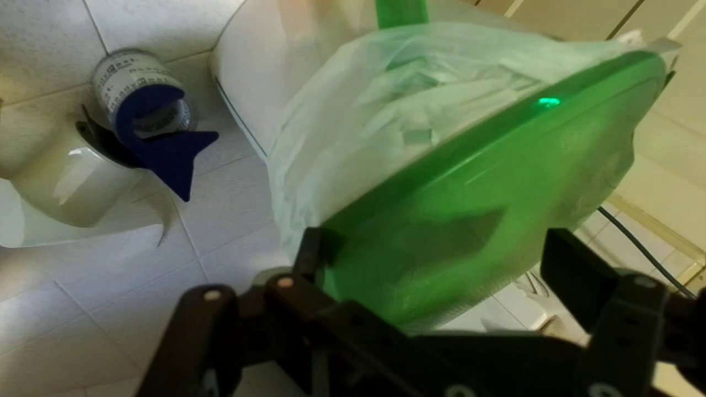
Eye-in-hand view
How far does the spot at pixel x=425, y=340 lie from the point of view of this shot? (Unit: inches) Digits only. 3.7
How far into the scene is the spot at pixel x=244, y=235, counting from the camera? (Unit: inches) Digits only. 17.4
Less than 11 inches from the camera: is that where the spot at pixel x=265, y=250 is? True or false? false
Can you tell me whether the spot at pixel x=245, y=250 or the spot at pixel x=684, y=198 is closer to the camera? spot at pixel x=245, y=250
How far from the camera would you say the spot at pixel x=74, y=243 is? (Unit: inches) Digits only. 12.6
